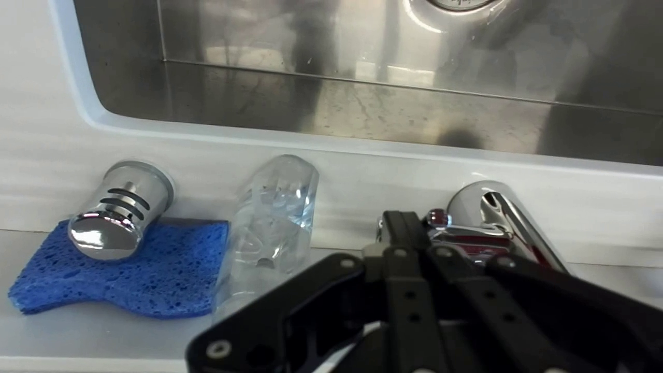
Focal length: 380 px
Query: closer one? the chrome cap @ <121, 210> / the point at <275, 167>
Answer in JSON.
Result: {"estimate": "chrome cap @ <121, 210>"}
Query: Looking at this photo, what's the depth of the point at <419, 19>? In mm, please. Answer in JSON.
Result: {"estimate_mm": 385}
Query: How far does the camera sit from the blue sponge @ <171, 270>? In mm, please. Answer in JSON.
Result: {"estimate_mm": 239}
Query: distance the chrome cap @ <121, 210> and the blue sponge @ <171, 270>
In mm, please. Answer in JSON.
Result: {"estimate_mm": 48}
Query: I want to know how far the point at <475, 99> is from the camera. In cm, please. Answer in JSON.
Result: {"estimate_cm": 40.7}
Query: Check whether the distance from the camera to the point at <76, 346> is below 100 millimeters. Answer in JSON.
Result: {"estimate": false}
